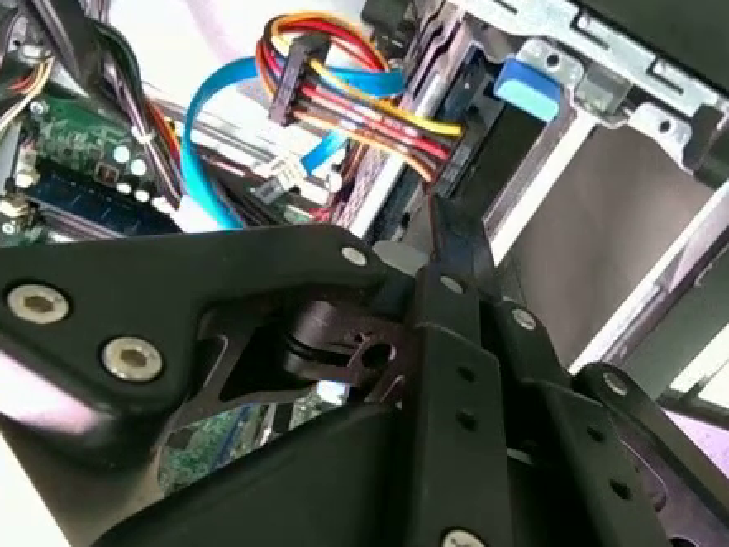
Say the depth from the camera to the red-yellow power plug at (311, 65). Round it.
17 cm.
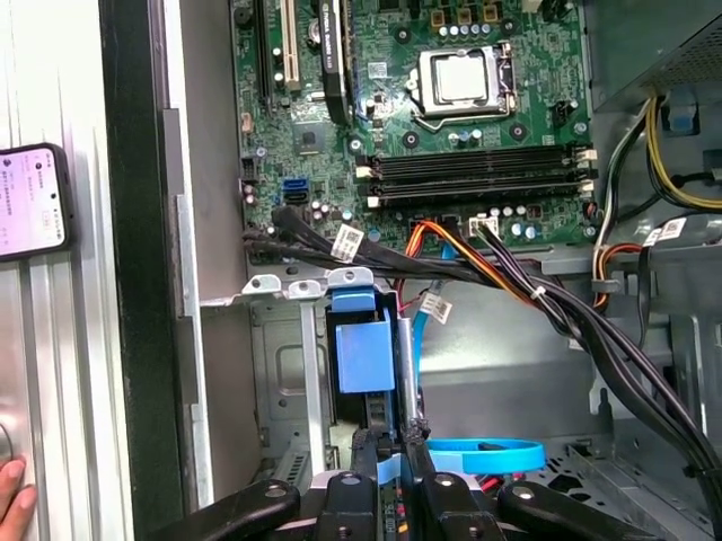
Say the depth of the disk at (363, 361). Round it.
17 cm.
